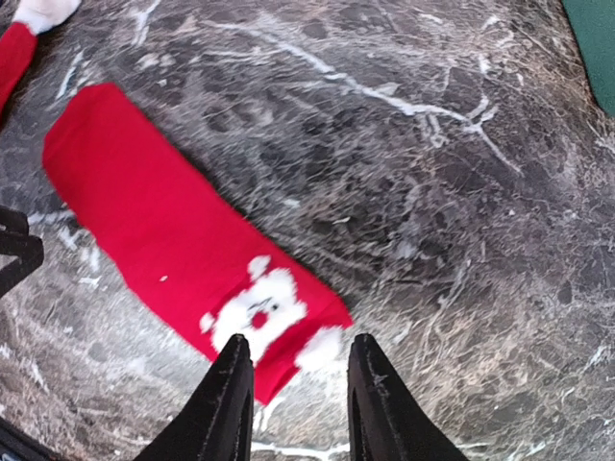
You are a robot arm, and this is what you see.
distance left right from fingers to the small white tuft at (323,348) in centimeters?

For the small white tuft at (323,348): 1.2 cm to the right.

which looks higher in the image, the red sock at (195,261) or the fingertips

The red sock at (195,261) is higher in the image.

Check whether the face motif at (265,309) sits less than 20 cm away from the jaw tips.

yes

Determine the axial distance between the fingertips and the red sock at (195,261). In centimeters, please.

8.7 cm forward.

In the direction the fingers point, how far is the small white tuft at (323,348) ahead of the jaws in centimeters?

5.9 cm.

